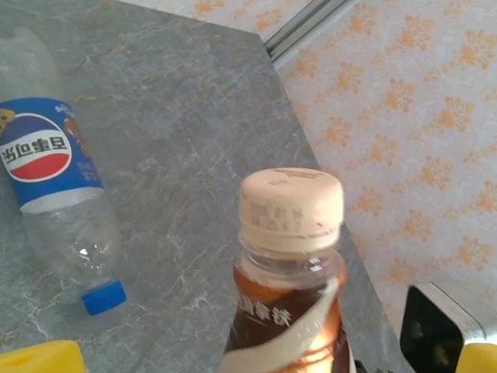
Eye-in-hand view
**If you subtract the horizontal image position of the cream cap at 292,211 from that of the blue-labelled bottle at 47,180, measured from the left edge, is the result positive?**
no

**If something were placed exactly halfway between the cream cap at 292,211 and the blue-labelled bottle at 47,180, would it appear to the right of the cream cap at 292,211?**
no

